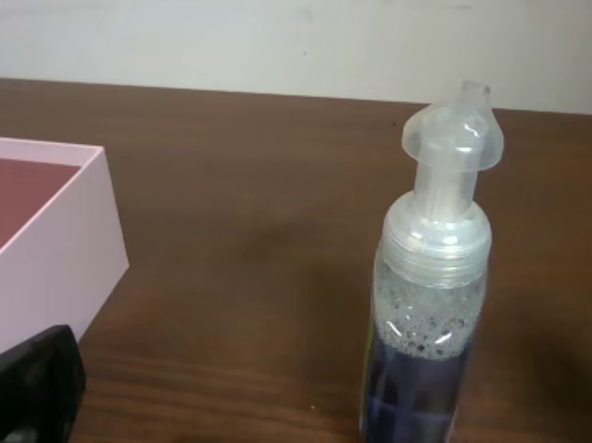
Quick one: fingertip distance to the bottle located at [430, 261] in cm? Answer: 9.8
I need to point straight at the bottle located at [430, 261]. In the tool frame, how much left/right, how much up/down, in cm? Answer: 3.3 to the right, 3.9 down
